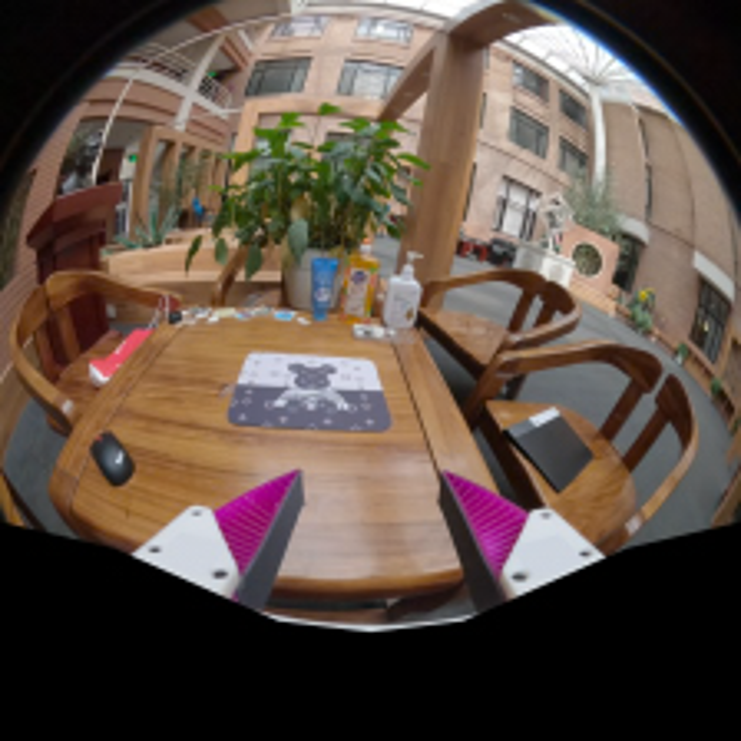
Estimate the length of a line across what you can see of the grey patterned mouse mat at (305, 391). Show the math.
Physical span: about 25.0 cm
Edges: (237, 389), (382, 395)
Span in the image = sqrt((382 - 237)^2 + (395 - 389)^2) = 145 px
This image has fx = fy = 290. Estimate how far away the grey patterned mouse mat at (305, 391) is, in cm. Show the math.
Depth = focal length * physical span / span in the image = 290 * 25.0 / 145 = 50.0 cm
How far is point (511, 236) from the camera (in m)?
6.48
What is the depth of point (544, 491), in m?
0.54
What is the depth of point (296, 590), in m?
0.22
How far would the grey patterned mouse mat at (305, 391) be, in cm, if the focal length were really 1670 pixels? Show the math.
Depth = focal length * physical span / span in the image = 1670 * 25.0 / 145 = 287.9 cm
